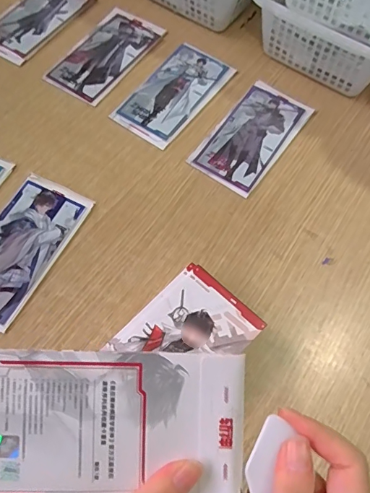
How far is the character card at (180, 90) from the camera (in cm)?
52.8
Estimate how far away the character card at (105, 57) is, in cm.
54.9
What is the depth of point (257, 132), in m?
0.50
